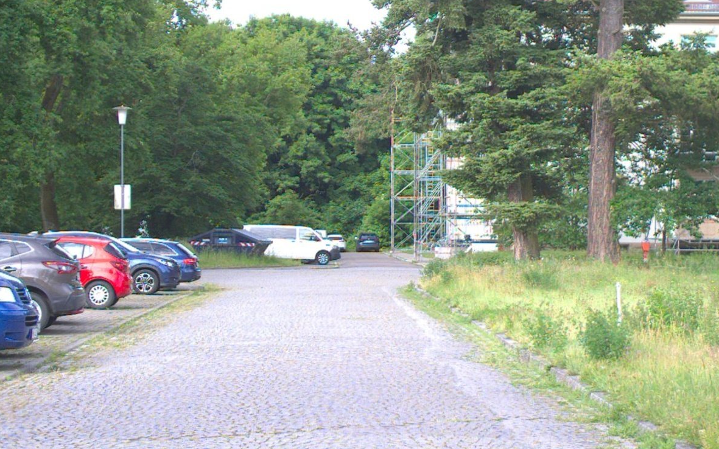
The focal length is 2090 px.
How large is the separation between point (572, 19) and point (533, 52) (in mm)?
2024

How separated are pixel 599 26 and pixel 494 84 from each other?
19.3 ft

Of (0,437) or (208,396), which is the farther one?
(208,396)

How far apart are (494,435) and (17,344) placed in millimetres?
9335

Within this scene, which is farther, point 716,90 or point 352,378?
point 716,90

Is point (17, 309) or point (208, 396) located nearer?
point (208, 396)

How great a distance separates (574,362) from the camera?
23526mm

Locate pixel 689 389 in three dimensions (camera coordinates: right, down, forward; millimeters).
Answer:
(2865, 1424, 18060)

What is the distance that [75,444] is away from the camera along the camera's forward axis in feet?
50.3

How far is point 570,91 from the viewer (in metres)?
64.6

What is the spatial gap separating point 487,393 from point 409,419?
3232 mm

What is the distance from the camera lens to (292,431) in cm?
1598

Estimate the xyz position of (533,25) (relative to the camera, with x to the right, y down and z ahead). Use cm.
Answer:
(536, -608, 6432)

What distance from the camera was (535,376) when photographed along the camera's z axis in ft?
77.4

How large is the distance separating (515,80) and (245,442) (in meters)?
51.1

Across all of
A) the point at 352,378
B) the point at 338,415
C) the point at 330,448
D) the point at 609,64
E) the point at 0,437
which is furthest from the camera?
the point at 609,64

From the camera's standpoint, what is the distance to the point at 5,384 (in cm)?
2195

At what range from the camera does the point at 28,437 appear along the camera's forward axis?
627 inches

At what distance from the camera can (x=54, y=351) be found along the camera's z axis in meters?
28.2

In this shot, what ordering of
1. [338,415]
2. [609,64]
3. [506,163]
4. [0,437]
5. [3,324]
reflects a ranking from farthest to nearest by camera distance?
[506,163] → [609,64] → [3,324] → [338,415] → [0,437]

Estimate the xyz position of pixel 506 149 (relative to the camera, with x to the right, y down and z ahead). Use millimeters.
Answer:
(4592, -2314, 65441)

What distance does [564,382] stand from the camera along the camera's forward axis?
2221cm

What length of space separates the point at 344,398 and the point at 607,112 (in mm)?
51949
